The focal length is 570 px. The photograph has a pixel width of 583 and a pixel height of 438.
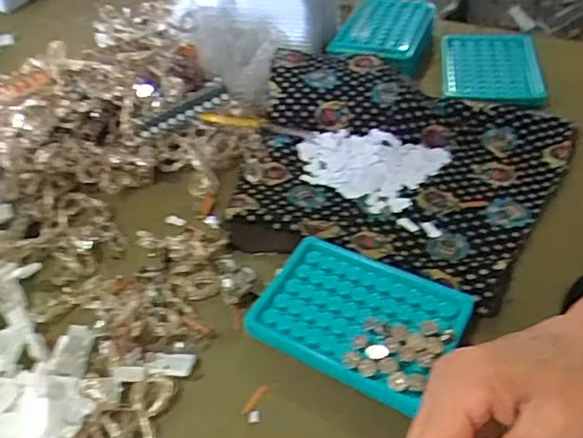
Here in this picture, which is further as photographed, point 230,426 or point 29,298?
point 29,298

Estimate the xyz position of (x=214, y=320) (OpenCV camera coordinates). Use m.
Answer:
(-0.059, 0.076, 0.428)

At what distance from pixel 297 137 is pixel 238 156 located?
0.201ft

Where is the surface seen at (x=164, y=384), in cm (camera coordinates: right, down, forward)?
(-8.5, 11.0, 37.8)

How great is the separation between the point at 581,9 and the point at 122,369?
1.645 m

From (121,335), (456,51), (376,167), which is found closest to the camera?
(121,335)

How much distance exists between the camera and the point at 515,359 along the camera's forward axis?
0.270m

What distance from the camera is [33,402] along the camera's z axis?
35.2 centimetres

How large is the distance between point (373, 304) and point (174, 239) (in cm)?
16.7

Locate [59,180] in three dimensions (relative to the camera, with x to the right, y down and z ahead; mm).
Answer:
(-224, -37, 529)

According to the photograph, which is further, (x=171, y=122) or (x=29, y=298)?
(x=171, y=122)

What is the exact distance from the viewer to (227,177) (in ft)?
1.790

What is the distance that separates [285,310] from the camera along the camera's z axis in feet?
1.351

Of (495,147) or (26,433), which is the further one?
(495,147)

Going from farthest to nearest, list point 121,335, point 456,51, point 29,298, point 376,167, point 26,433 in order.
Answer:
1. point 456,51
2. point 376,167
3. point 29,298
4. point 121,335
5. point 26,433

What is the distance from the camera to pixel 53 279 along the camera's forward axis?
1.501 ft

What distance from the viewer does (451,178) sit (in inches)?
20.36

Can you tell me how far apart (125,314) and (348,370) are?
163 mm

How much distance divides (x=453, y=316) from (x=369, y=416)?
92 mm

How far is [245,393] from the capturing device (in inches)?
15.05

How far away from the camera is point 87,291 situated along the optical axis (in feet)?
1.464

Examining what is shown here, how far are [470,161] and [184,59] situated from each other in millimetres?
293

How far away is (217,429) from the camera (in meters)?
0.367
